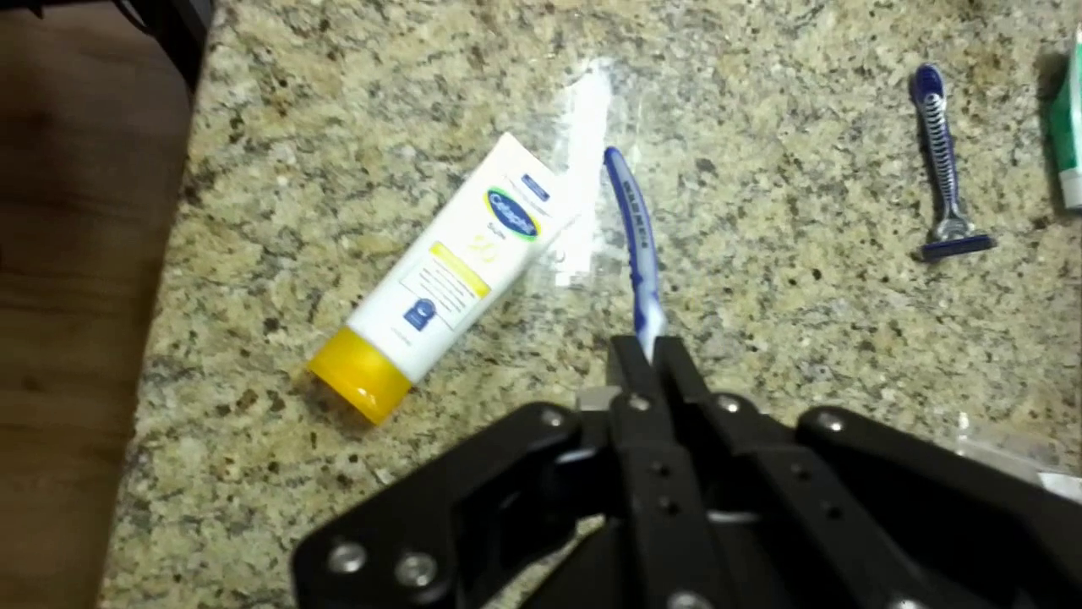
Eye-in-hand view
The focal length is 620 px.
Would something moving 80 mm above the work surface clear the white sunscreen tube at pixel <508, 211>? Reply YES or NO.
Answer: YES
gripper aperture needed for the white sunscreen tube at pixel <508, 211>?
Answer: about 48 mm
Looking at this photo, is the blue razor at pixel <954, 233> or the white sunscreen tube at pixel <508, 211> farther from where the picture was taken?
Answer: the blue razor
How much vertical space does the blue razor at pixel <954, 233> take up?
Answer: about 22 mm
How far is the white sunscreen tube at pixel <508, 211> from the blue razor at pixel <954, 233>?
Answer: about 281 mm
